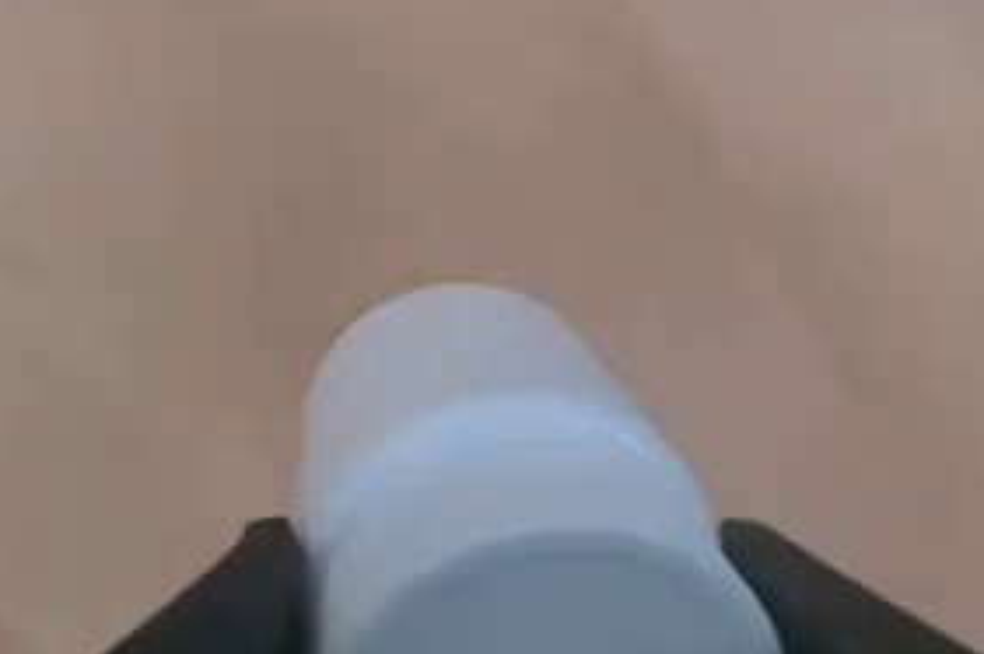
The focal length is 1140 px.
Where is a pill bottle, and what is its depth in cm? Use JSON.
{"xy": [527, 652], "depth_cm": 8.1}
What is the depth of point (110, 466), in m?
0.205
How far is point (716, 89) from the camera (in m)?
0.195
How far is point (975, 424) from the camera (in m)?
0.215
